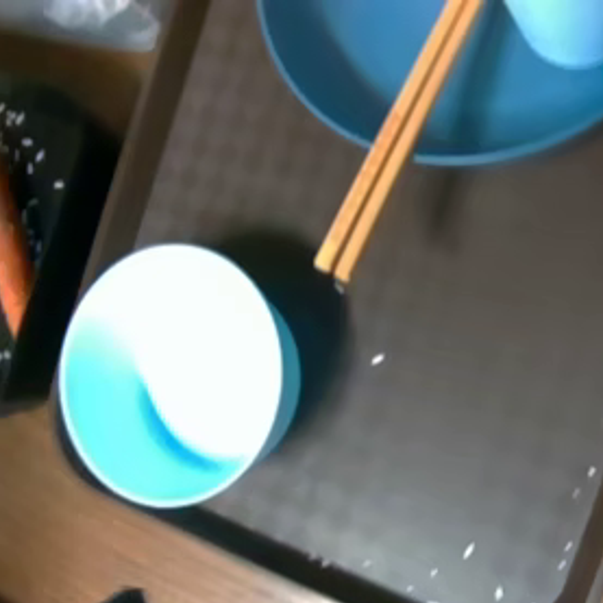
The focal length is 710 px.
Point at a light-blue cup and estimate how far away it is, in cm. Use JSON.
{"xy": [181, 358], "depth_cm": 37.4}
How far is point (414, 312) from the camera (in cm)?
33.8
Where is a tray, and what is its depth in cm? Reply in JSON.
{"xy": [438, 503], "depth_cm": 33.0}
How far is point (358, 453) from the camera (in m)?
0.343
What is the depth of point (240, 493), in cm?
36.3
